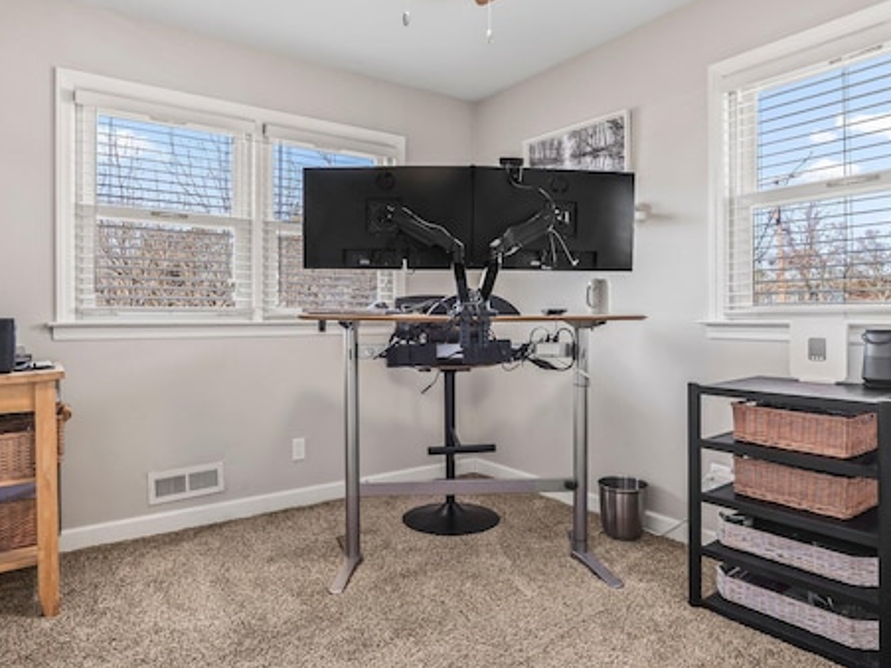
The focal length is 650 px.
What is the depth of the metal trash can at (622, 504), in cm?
298.2
